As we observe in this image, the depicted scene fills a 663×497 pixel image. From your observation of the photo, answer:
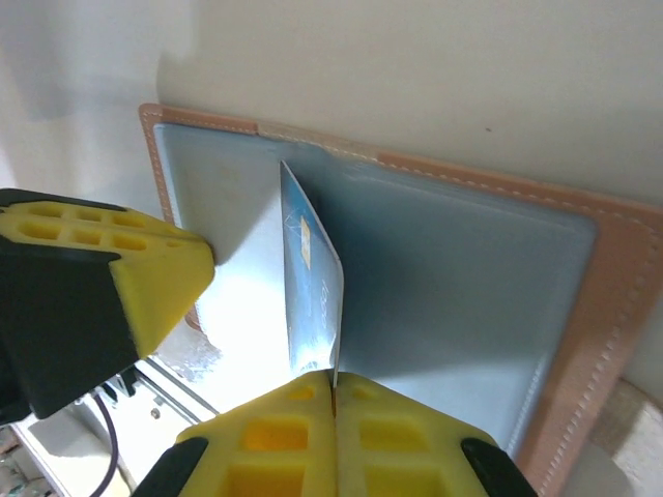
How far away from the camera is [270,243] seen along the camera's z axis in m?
0.13

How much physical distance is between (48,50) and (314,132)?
0.515ft

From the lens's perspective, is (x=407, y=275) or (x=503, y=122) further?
(x=407, y=275)

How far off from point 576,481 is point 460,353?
44 millimetres

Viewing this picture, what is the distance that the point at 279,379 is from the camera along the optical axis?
172 mm

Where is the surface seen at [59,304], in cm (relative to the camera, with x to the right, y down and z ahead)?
(-7.4, 1.5, 11.0)

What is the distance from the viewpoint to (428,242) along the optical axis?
0.10 m

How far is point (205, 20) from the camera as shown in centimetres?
11.5

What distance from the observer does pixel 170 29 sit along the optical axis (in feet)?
0.41

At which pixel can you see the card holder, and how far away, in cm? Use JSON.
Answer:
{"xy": [466, 281], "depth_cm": 9.3}

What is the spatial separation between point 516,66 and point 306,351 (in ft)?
0.29

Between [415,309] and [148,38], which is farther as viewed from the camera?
[148,38]

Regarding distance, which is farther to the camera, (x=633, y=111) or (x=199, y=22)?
(x=199, y=22)

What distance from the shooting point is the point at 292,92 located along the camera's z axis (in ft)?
0.35

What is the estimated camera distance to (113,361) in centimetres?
12.3

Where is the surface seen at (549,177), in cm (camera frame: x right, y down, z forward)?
(4.2, -1.3, 7.7)

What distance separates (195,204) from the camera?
14.8 centimetres

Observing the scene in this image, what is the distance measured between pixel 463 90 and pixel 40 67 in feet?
0.69
